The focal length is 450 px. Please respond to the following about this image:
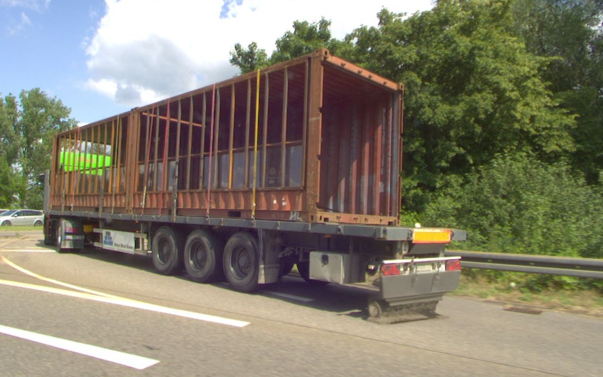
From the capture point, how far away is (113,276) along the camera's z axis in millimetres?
8920

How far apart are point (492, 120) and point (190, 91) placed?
16329 mm

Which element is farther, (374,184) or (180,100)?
(180,100)

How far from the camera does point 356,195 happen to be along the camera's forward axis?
30.5 ft

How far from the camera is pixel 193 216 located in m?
9.18

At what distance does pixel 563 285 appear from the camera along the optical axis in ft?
29.4

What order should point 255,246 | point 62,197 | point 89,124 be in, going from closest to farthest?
point 255,246 < point 89,124 < point 62,197

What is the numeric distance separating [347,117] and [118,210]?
6281 millimetres

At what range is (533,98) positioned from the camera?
20.4 meters

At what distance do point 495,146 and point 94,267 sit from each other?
58.8ft

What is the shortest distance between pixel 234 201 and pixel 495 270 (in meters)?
4.95

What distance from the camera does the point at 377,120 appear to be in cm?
913

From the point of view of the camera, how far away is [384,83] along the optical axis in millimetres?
8237

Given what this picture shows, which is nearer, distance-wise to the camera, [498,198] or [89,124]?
[89,124]

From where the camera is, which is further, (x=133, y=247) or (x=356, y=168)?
(x=133, y=247)

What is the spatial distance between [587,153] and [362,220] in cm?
1846

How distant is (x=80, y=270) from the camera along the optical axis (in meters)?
9.57

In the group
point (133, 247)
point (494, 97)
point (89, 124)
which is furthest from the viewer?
point (494, 97)

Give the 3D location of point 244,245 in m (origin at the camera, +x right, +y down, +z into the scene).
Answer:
(-1.02, 0.97, 7.92)

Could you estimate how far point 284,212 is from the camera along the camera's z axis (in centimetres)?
733

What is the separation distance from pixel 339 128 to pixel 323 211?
3326mm

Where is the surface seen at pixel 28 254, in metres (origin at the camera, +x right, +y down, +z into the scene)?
(-7.93, 1.85, 12.26)

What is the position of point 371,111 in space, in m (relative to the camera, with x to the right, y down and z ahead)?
(1.37, -1.48, 9.26)
